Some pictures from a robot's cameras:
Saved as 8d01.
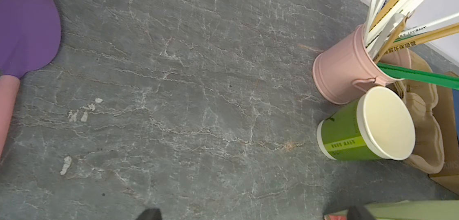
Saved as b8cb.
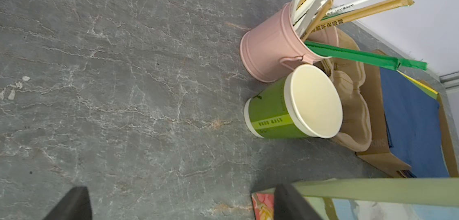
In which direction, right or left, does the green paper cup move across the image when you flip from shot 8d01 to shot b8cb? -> left
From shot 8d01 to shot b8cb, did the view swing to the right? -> yes
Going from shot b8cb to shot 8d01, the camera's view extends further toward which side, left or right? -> left
